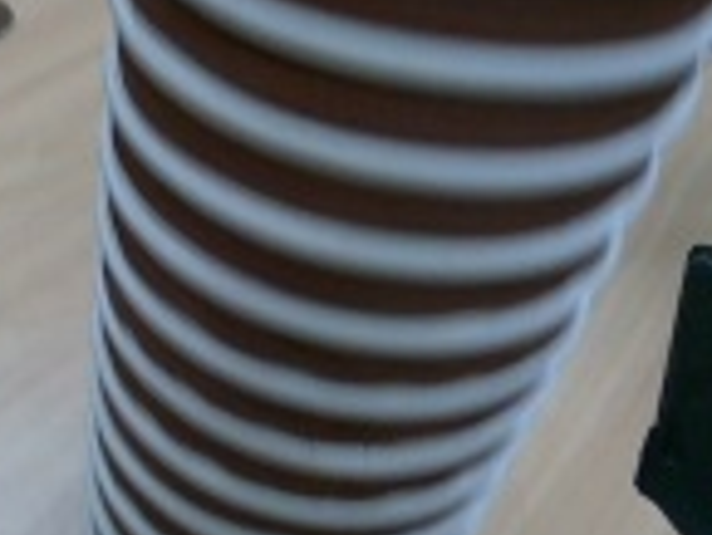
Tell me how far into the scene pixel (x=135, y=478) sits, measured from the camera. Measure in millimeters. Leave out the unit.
195
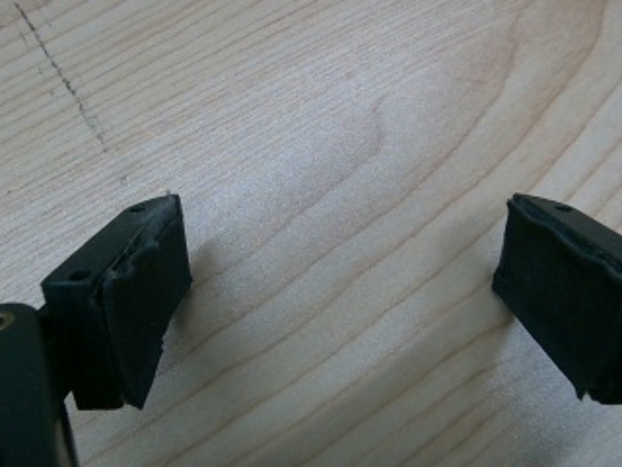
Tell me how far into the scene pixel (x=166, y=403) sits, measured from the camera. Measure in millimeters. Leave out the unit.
95
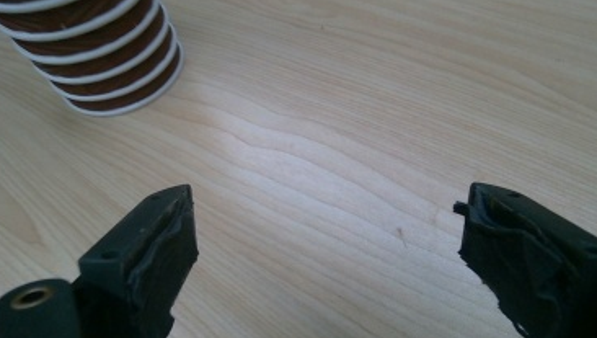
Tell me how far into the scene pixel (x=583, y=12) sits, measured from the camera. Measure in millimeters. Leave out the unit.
242
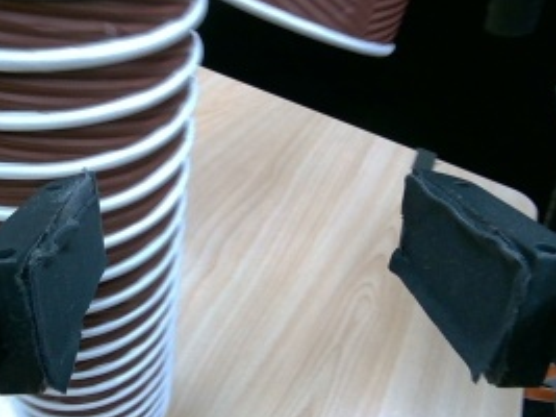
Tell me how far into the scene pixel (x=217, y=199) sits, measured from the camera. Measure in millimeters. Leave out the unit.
404
